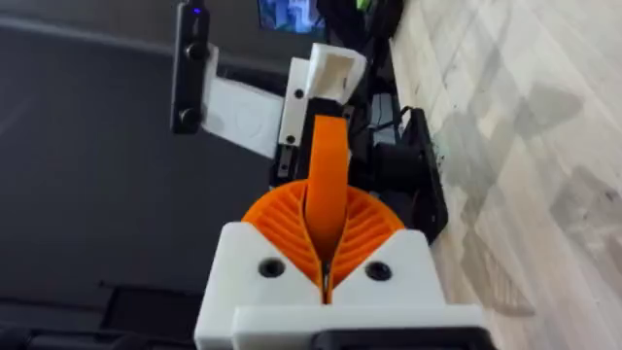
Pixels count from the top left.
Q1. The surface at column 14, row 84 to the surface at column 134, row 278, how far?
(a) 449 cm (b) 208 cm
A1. (b)

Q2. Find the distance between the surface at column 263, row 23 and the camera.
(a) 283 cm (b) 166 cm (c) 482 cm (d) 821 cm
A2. (b)

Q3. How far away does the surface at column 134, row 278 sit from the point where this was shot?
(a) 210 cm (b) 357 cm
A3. (a)

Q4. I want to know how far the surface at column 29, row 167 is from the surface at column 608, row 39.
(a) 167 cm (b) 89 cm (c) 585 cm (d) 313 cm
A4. (d)

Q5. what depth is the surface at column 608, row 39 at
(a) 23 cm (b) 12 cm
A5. (a)

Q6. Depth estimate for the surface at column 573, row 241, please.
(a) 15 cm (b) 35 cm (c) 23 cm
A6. (c)

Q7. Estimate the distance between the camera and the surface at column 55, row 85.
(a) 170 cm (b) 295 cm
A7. (b)

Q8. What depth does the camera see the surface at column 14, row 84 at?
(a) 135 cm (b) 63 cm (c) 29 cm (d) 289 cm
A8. (d)

